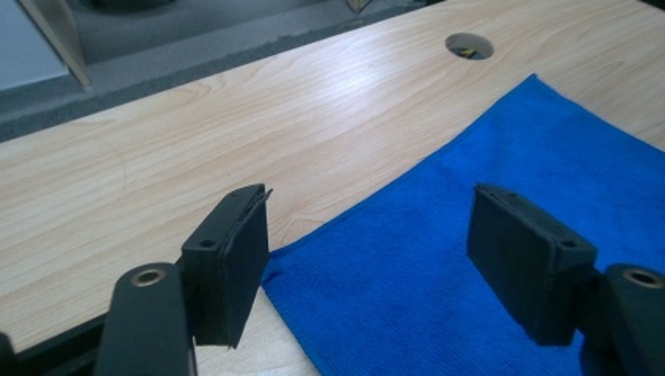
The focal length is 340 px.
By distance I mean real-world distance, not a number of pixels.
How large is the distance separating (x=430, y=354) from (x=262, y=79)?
256mm

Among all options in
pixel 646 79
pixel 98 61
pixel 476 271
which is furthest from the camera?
pixel 98 61

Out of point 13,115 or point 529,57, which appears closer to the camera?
point 529,57

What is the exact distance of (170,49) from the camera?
1.331 meters

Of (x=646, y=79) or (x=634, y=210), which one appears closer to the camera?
(x=634, y=210)

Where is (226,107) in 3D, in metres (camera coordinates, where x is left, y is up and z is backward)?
(0.090, 0.069, -0.288)

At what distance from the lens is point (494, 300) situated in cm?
19.1

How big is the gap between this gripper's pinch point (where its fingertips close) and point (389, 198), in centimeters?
12.4

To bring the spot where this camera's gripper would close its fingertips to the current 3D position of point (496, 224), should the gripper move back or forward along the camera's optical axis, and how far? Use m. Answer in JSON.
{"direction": "back", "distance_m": 0.025}

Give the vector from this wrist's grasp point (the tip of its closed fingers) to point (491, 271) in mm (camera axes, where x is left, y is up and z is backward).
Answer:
(-33, -15, 22)

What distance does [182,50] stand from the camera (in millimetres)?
1323

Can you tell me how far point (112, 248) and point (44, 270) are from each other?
0.038m

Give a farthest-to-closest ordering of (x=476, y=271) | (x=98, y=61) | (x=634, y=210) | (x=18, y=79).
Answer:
1. (x=98, y=61)
2. (x=18, y=79)
3. (x=634, y=210)
4. (x=476, y=271)

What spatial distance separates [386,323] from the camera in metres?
0.184

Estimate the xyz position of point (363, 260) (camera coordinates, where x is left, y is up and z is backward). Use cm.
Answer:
(-1.8, -4.4, -20.6)

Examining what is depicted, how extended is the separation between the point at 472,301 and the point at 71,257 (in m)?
0.240

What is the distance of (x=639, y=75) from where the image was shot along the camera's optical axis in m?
0.321

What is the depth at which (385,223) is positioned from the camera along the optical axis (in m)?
0.222

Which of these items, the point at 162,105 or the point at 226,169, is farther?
the point at 162,105

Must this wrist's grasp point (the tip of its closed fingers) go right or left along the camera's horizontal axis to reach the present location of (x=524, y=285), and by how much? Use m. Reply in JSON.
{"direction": "right", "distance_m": 0.034}

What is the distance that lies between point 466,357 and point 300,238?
11.2 cm

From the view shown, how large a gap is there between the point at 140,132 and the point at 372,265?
8.23 inches

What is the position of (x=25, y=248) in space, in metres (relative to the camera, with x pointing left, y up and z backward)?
(0.191, -0.037, -0.210)

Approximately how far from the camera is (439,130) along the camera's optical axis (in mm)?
275

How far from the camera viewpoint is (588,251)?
0.066 metres

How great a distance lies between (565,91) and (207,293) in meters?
0.351

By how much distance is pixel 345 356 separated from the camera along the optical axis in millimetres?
174
